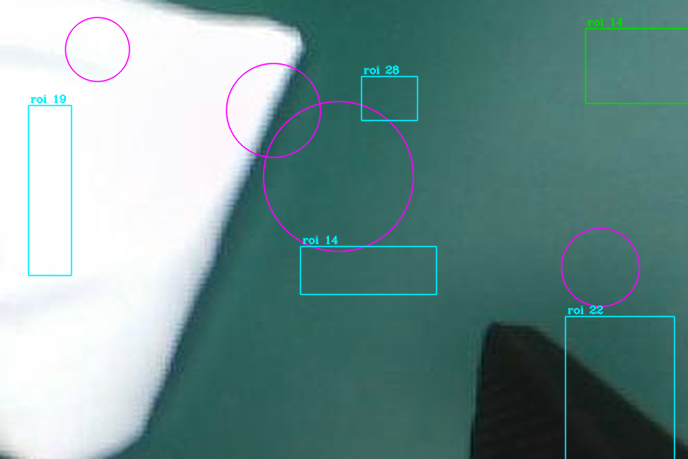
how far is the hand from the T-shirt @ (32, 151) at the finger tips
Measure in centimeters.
Distance is 23.0 cm.

